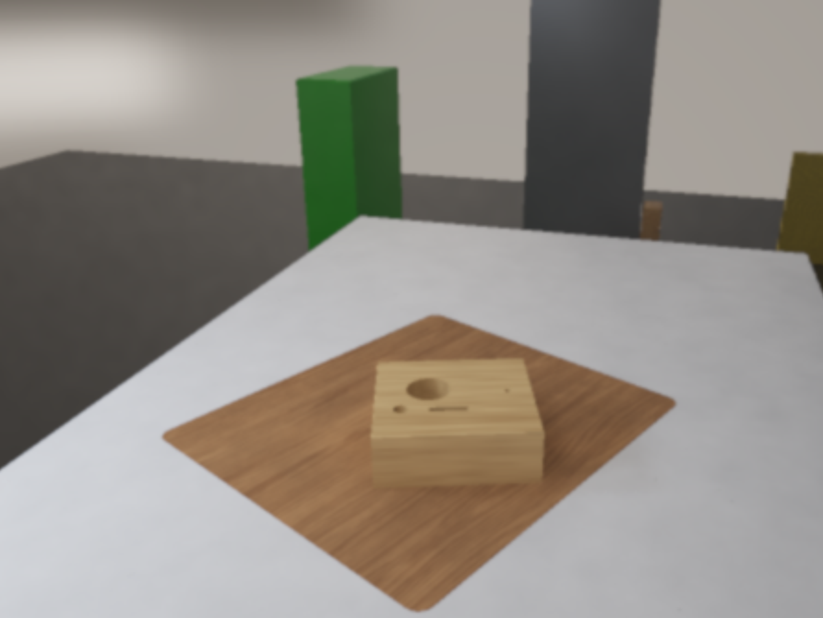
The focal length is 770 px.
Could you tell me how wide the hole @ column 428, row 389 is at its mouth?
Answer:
4 cm
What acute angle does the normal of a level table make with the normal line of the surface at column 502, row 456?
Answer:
90 deg
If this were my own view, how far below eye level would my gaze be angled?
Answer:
23 deg
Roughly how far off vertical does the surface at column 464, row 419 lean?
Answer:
88 deg
